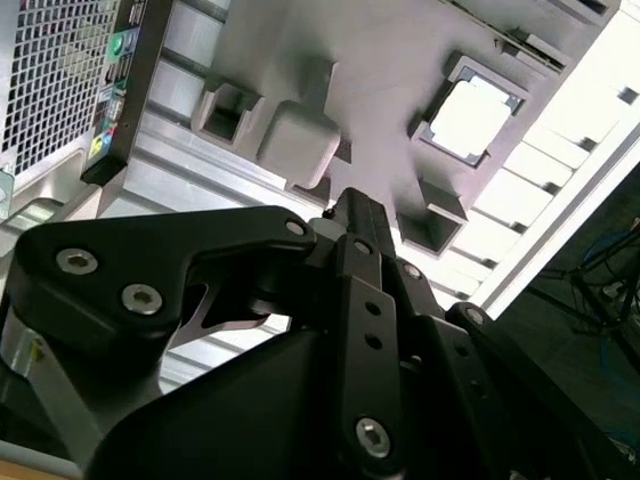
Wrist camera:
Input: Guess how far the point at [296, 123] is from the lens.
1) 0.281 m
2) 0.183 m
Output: 2) 0.183 m
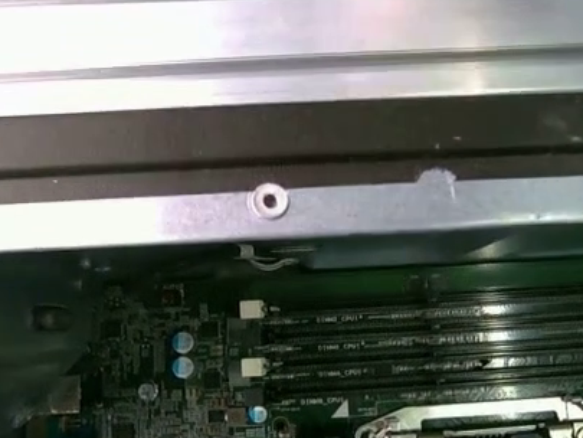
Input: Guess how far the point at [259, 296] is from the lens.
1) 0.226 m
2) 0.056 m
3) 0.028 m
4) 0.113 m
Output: 1) 0.226 m
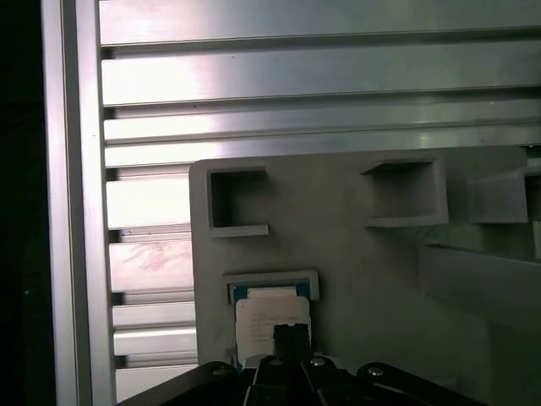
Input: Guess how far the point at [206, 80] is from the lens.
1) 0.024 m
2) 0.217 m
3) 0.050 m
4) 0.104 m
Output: 2) 0.217 m
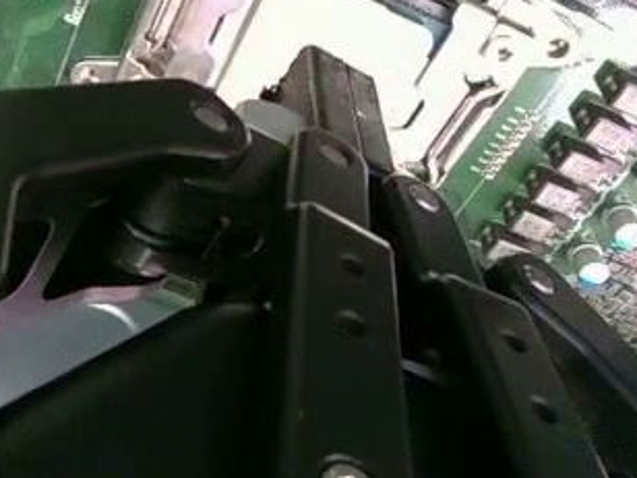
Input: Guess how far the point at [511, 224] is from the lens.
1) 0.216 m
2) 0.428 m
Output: 1) 0.216 m
